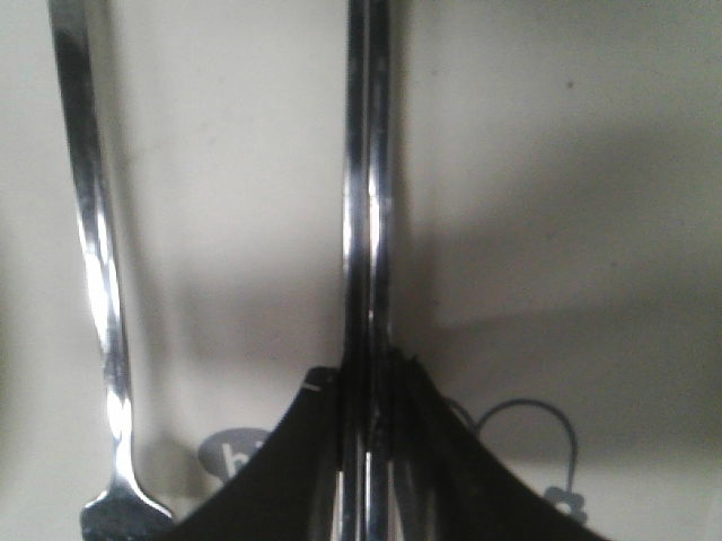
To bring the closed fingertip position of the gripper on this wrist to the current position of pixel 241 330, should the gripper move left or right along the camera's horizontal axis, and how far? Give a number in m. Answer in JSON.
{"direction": "left", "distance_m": 0.029}

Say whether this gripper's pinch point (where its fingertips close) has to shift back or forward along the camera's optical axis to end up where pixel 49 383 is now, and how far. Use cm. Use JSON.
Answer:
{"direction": "forward", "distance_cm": 1.8}

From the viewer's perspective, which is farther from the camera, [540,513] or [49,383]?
[49,383]

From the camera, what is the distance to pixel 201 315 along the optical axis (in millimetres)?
127

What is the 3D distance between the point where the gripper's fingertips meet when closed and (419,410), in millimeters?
26

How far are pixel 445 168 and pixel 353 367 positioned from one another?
0.047 metres

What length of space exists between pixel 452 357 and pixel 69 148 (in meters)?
0.093

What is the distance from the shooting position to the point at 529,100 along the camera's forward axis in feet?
0.355

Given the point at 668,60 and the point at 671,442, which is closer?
the point at 668,60

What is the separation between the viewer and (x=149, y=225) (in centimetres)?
12.3

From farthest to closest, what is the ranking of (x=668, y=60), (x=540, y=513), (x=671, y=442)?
(x=671, y=442), (x=668, y=60), (x=540, y=513)

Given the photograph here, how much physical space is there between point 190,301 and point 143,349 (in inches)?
0.67

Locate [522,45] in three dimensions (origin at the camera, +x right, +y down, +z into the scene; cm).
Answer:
(3.1, -4.0, 10.6)

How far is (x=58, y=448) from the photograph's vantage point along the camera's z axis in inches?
5.48

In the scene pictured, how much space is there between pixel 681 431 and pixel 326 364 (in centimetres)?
8.0

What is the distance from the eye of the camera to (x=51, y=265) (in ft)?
0.416

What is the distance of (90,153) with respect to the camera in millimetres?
117

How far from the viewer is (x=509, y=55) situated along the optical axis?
4.18 inches

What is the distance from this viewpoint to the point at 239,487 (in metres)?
0.072

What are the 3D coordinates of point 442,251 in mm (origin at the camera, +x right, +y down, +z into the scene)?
(18, -1, 118)

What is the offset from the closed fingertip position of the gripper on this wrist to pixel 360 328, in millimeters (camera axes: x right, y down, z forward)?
(-2, -16, 5)

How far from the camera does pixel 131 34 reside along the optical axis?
0.112 m

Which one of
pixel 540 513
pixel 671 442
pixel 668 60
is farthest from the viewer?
pixel 671 442

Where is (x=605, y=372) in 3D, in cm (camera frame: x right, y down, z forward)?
(5.4, 2.5, 12.1)

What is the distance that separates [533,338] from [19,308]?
11.7 centimetres

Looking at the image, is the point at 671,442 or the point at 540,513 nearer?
the point at 540,513

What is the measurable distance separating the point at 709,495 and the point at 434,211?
3.55 inches
